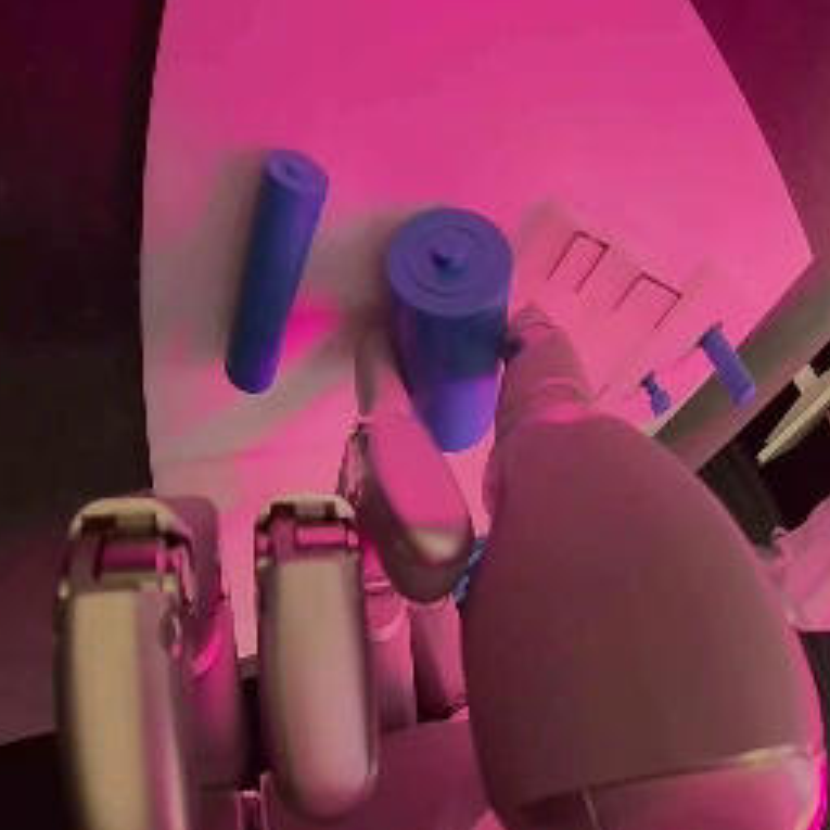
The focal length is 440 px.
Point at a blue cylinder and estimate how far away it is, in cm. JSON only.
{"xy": [291, 193], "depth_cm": 7.2}
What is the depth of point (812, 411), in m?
1.468
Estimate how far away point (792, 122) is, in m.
0.149
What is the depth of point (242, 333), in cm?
9.2
